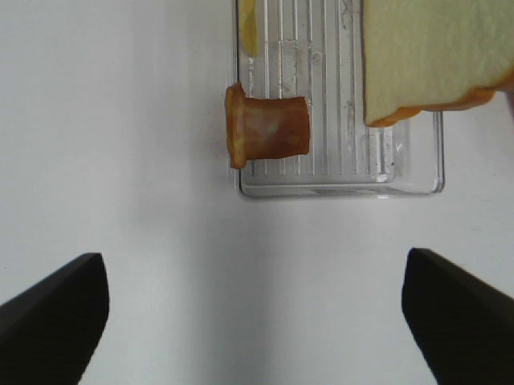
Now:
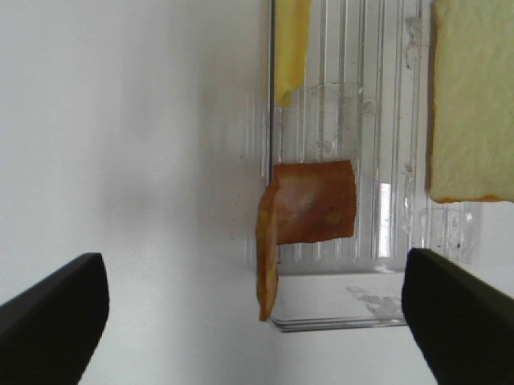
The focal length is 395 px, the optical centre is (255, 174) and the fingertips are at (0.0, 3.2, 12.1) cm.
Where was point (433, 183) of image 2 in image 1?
[367, 112]
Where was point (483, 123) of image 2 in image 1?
[393, 57]
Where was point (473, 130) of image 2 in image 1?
[388, 64]
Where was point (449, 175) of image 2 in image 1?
[376, 102]
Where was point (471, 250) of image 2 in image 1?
[402, 166]
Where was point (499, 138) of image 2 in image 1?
[403, 65]
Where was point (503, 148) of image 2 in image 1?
[405, 72]
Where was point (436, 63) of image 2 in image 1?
[364, 23]
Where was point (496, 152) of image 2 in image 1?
[402, 76]
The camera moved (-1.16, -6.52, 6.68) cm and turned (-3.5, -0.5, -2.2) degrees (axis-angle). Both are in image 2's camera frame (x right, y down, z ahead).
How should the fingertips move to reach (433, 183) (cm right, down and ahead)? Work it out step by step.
Same point in image 1: (367, 112)
Lens distortion: small
With the camera's turn undone = (367, 112) rotated by (3.5, 0.5, 2.2) degrees = (375, 91)
Parallax in y = 91 - 183 = -92 px
Pixels from centre = 91 - 174 = -83 px
Depth = (focal length × move down - pixels from centre × move ahead) / parallax = (395 × (-6.52) - (-83) × 6.68) / (-92) = (-2575.4 - (-554.44)) / (-92) = -2020.96 / (-92) = 22.0 cm
Right of the camera ≈ 9.8 cm
Down from the camera ≈ 0.5 cm
From the fingertips = (right, down, depth) - fingertips = (9.8, 0.5, 22.0) - (0.0, 3.2, 12.1) = (9.8, -2.7, 9.9) cm
Would the fingertips close on that exact spot? no
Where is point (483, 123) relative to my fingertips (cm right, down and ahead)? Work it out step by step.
Same point in image 1: (393, 57)
Lens distortion: small
With the camera's turn undone = (393, 57) rotated by (3.5, 0.5, 2.2) degrees = (405, 35)
Parallax in y = 35 - 123 = -88 px
Pixels from centre = 35 - 174 = -139 px
Depth = (focal length × move down - pixels from centre × move ahead) / parallax = (395 × (-6.52) - (-139) × 6.68) / (-88) = (-2575.4 - (-928.52)) / (-88) = -1646.88 / (-88) = 18.7 cm
Right of the camera ≈ 10.6 cm
Down from the camera ≈ -2.4 cm
From the fingertips = (right, down, depth) - fingertips = (10.6, -2.4, 18.7) - (0.0, 3.2, 12.1) = (10.6, -5.6, 6.6) cm
Would the fingertips close on that exact spot? no
